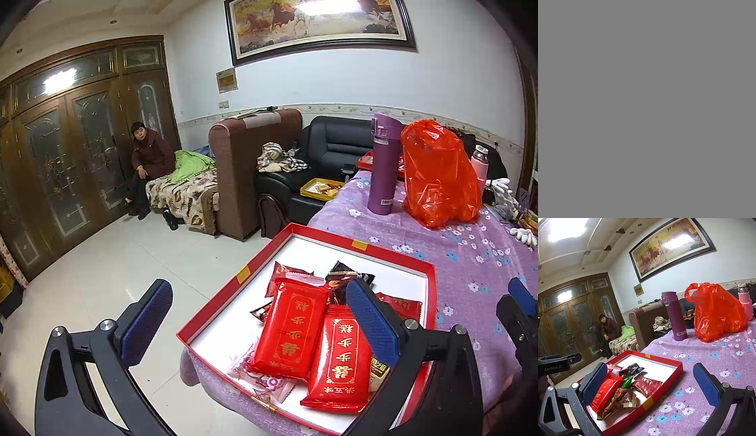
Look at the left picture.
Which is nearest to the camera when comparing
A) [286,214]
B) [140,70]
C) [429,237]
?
[429,237]

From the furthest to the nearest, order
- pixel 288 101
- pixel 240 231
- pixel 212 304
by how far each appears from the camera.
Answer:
pixel 288 101 → pixel 240 231 → pixel 212 304

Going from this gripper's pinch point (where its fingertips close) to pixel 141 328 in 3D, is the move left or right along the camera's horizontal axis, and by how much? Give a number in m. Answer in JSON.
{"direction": "left", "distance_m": 0.049}

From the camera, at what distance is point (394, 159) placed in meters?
0.35

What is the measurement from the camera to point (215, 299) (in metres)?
0.24

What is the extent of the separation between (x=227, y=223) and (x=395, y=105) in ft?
5.76

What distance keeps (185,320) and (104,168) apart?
2318 millimetres

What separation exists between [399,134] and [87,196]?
3.02 m

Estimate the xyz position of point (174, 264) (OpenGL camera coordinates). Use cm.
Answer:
(-66.7, -35.3, -152.4)

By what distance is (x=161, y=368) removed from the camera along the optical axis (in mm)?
794

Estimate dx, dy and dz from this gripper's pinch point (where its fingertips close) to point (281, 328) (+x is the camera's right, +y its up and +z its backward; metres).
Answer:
(0.021, -0.065, -0.041)

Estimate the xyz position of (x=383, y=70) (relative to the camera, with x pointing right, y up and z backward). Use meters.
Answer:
(1.042, 1.244, -1.153)

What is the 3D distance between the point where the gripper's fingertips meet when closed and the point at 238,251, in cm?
147.4

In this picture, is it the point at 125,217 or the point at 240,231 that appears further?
the point at 125,217

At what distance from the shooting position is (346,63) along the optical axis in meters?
1.29

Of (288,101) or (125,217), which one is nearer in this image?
(288,101)

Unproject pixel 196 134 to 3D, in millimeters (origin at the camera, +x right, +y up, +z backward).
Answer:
(-927, 1289, -2836)

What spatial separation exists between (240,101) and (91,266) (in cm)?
246.4

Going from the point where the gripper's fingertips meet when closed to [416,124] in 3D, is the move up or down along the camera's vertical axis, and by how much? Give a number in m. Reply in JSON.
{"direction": "up", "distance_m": 0.249}

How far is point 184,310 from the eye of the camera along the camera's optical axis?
1138 millimetres

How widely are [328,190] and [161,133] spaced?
2.69m

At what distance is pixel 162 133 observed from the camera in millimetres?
2732

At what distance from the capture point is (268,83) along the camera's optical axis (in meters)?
1.83

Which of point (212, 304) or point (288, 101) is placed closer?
point (212, 304)

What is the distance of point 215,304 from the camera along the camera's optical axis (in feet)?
0.79

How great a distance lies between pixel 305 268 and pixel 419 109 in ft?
5.94

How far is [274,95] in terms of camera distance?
6.157 ft
